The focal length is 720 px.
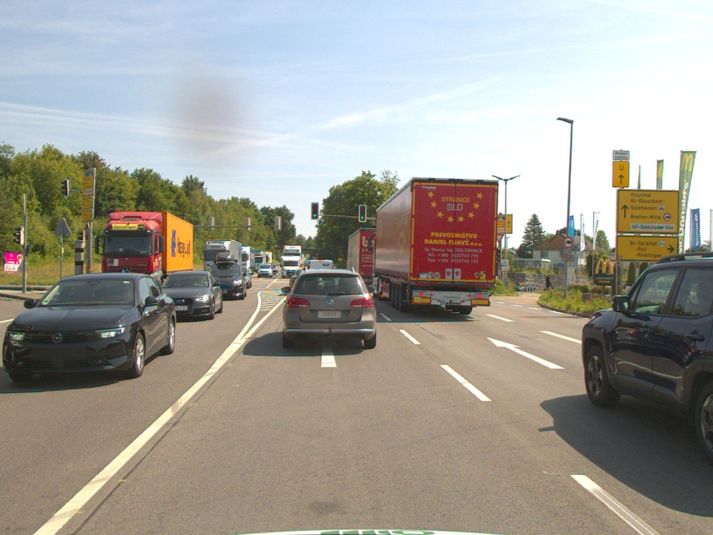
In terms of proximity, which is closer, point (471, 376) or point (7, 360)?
point (471, 376)

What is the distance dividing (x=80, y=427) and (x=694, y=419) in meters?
5.73

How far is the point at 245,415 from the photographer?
24.4 ft

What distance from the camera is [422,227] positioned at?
21.0 m

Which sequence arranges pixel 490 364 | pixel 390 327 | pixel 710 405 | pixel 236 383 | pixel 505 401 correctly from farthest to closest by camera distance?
pixel 390 327 → pixel 490 364 → pixel 236 383 → pixel 505 401 → pixel 710 405

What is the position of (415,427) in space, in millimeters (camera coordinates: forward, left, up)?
(6962, -562, -1472)

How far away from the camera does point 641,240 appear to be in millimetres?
25729

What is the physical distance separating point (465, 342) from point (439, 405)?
6.78 metres

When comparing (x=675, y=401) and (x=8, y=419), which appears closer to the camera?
(x=675, y=401)

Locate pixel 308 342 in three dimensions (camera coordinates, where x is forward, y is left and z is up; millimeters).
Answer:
(13106, 879, -1295)

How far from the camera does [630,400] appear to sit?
7681 millimetres

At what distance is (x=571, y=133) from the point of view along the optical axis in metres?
36.1

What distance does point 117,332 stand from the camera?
10.0 meters

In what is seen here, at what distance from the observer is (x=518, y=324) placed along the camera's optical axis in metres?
19.9

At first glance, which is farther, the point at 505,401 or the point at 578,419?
the point at 505,401

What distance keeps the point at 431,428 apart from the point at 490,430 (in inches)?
22.5

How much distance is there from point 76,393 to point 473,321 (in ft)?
44.4

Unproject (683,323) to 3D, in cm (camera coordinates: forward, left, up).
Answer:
(643, -288, -47)

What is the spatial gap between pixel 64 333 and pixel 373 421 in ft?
16.0

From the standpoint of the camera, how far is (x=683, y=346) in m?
6.40

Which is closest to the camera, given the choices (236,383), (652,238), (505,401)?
(505,401)

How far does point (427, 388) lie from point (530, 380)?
170 cm

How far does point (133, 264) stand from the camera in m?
31.1
